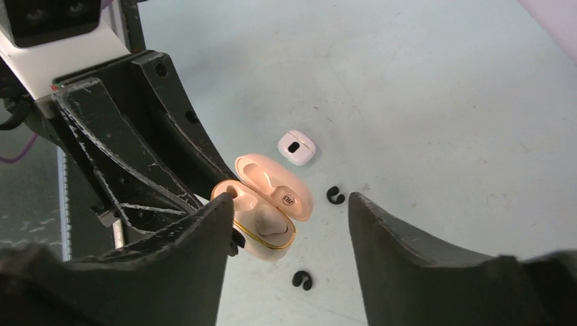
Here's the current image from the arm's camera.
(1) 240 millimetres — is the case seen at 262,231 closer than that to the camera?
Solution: yes
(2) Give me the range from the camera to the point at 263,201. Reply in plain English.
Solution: The point at 263,201 is at a depth of 161 millimetres.
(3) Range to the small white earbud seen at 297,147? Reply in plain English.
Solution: The distance from the camera to the small white earbud seen at 297,147 comes out to 435 millimetres.
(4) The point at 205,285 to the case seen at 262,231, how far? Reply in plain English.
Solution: As the crow flies, the point at 205,285 to the case seen at 262,231 is 58 millimetres.
